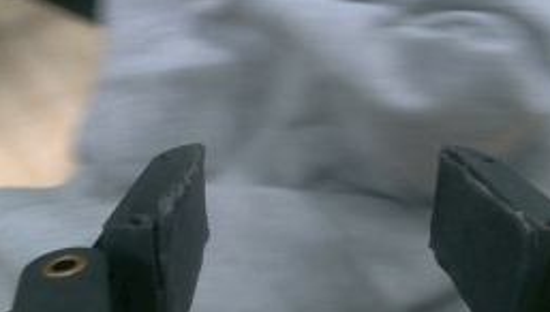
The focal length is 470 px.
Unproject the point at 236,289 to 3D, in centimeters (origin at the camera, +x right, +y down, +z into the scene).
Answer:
(-1.4, 5.1, 17.8)

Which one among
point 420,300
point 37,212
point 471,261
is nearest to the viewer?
point 471,261

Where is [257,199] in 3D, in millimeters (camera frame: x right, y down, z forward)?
(-7, 18, 195)

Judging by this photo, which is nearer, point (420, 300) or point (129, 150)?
point (420, 300)

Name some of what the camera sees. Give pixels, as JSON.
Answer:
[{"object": "blurred grey garment", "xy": [339, 82]}]

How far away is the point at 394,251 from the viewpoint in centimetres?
18.2

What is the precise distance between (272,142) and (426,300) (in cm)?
8.6

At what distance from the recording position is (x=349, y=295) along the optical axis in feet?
0.57

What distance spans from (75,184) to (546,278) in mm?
188

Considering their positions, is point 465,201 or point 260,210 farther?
point 260,210

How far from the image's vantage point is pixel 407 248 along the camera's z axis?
18.2 centimetres

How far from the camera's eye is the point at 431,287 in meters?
0.17

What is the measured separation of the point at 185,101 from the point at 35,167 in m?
0.08

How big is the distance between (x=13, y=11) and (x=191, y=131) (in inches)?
6.30

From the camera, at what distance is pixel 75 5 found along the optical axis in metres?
0.22

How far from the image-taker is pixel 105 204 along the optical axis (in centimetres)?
20.1

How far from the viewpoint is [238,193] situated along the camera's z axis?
0.651 feet

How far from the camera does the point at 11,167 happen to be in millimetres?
213
